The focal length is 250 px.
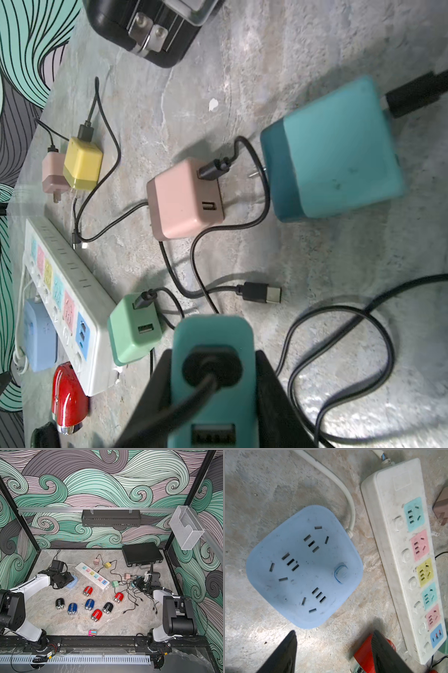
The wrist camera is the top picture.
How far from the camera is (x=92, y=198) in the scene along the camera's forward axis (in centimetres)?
29.0

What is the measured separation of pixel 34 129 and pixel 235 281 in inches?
23.34

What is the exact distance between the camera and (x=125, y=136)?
0.240 metres

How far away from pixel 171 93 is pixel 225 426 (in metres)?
0.197

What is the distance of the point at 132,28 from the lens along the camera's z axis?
14.6 cm

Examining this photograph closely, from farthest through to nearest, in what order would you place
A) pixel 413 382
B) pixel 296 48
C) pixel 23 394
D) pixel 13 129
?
pixel 23 394 > pixel 13 129 > pixel 296 48 > pixel 413 382

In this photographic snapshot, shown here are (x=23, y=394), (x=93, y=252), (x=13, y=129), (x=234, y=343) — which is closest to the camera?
(x=234, y=343)

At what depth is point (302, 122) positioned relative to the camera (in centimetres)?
9.8

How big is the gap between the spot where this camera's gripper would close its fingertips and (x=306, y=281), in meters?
0.061

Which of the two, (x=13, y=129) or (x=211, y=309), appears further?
(x=13, y=129)

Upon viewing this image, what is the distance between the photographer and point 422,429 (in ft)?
0.330

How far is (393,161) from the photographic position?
3.28 inches

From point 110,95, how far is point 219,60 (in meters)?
0.155

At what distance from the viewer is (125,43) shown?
6.00 inches

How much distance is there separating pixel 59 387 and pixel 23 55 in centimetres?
46.3

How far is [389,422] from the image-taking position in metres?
0.107

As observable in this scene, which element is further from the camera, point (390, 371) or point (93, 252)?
point (93, 252)

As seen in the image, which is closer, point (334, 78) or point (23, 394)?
point (334, 78)

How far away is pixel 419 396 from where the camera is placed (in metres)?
0.101

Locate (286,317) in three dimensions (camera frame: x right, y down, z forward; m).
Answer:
(0.033, 0.046, 0.136)

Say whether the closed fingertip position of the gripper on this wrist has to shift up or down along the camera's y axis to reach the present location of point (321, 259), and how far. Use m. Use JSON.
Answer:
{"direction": "up", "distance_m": 0.034}

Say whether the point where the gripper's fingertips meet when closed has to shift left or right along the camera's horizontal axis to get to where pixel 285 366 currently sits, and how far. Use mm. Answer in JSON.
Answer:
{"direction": "right", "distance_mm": 37}

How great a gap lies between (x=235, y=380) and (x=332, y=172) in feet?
0.233

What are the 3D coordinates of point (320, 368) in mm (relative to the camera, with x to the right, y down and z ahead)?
(46, 64, 124)

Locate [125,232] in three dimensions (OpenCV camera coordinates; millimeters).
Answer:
(-97, 8, 241)

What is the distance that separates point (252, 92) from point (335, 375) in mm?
143

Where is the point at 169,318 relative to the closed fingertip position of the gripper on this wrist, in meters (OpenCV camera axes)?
(-0.039, 0.021, 0.105)
